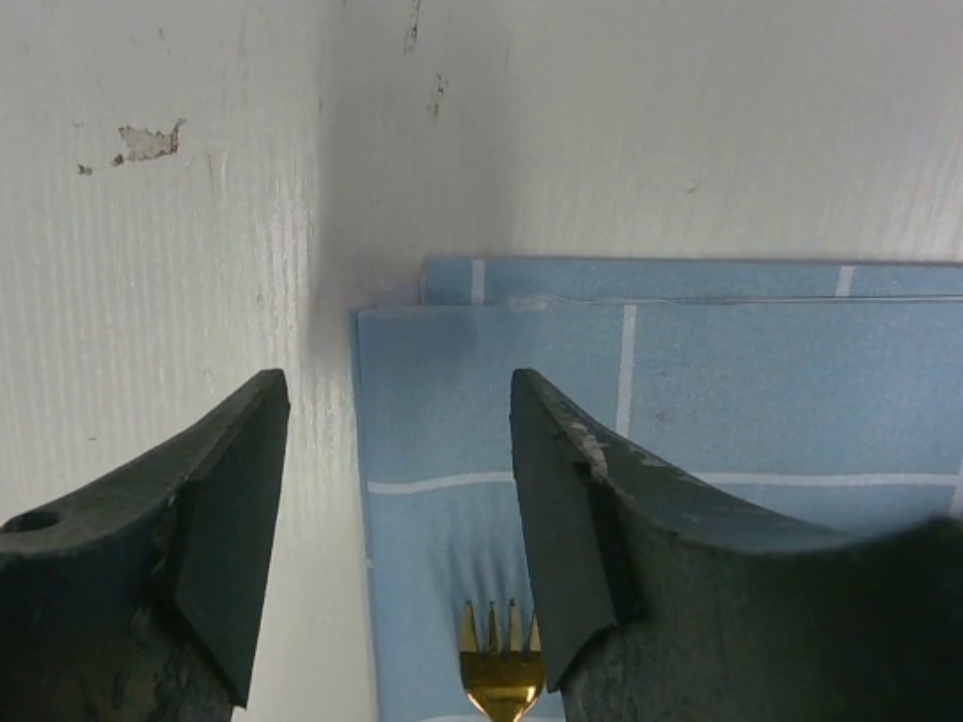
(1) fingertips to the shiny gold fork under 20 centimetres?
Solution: Yes.
